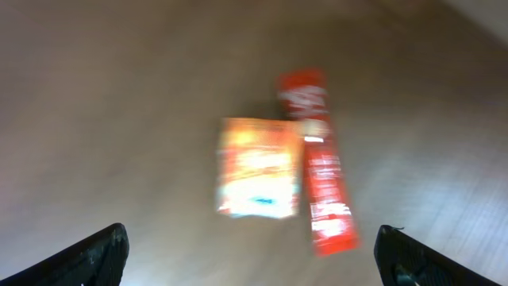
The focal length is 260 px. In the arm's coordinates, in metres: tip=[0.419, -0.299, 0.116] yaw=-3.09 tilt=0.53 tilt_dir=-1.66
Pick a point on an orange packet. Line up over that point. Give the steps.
Orange packet: pixel (258, 166)
Going straight down, the gripper lands at: (241, 201)
Offset right in the picture: about 0.011 m
Offset up in the picture: about 0.025 m
Picture right, in the arm's axes = (cos(yaw), sin(yaw)) = (cos(-3.09), sin(-3.09)) = (-0.999, -0.052)
Picture up, in the arm's axes = (-sin(yaw), cos(yaw)) = (0.052, -0.999)
Move = offset right * picture right + offset up * picture up = 0.011 * (-0.999, -0.052) + 0.025 * (0.052, -0.999) = (-0.010, -0.026) m
Target = tip + move = (0.419, -0.299) + (-0.010, -0.026) = (0.409, -0.325) m
Distance to move = sqrt((-0.010)^2 + (-0.026)^2) = 0.028 m
Lined up before moving (within 0.02 m)? 0.028 >= 0.02, so no
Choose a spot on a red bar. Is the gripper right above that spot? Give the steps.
Red bar: pixel (318, 171)
Going straight down, the gripper lands at: (241, 201)
Offset right in the picture: about 0.064 m
Offset up in the picture: about 0.022 m
Picture right, in the arm's axes = (cos(yaw), sin(yaw)) = (cos(-3.09), sin(-3.09)) = (-0.999, -0.052)
Picture up, in the arm's axes = (-sin(yaw), cos(yaw)) = (0.052, -0.999)
Move = offset right * picture right + offset up * picture up = 0.064 * (-0.999, -0.052) + 0.022 * (0.052, -0.999) = (-0.063, -0.025) m
Target = tip + move = (0.419, -0.299) + (-0.063, -0.025) = (0.356, -0.324) m
Distance to move = sqrt((-0.063)^2 + (-0.025)^2) = 0.068 m
Lined up (within 0.02 m)? 0.068 >= 0.02, so no
